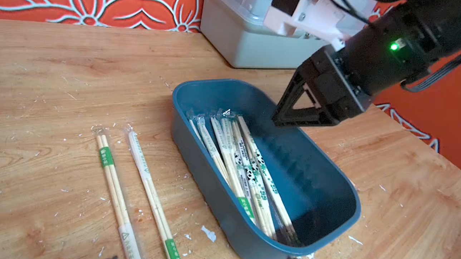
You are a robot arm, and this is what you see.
(1) What is the length of the blue storage box at column 317, row 191 at its widest or tallest, whichever is longer? I need it in centimeters. Roughly is fine. Just the number.
Solution: 23
(2) How far is the blue storage box at column 317, row 191 from where the picture was taken? I need it in centimeters. Roughly is fine. Just the number.
Solution: 32
